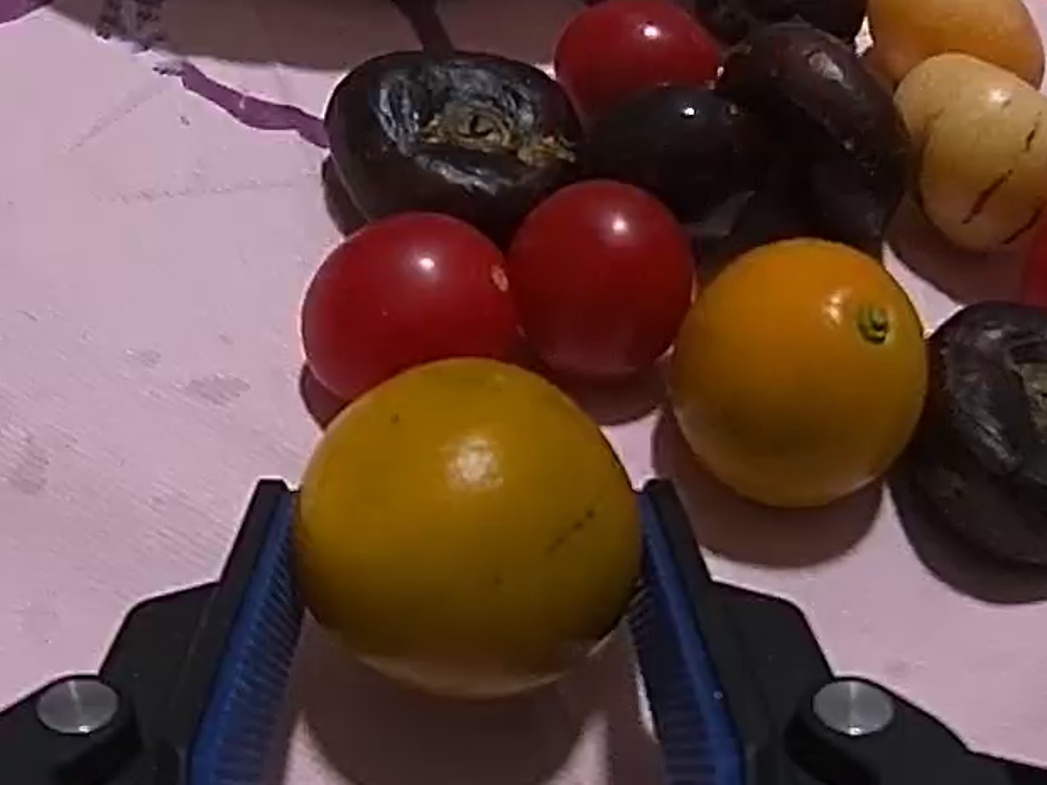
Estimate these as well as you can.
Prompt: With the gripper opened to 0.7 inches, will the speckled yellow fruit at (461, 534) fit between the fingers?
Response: nope

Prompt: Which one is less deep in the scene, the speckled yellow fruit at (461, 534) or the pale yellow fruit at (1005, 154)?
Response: speckled yellow fruit

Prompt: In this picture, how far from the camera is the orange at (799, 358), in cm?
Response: 12.6

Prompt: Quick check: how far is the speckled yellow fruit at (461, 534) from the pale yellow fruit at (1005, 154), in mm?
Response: 126

